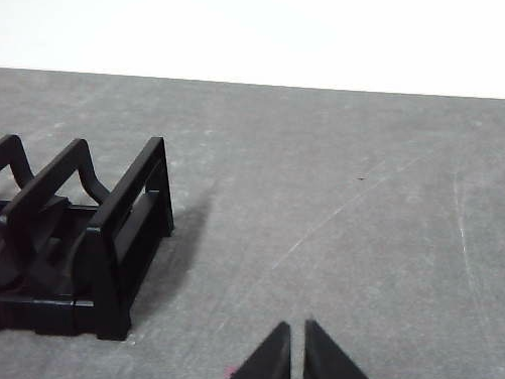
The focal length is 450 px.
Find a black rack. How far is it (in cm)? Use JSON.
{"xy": [29, 269], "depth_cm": 24.9}
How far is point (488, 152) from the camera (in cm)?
53.2
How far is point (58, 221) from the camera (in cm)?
33.7
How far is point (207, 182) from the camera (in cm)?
43.3
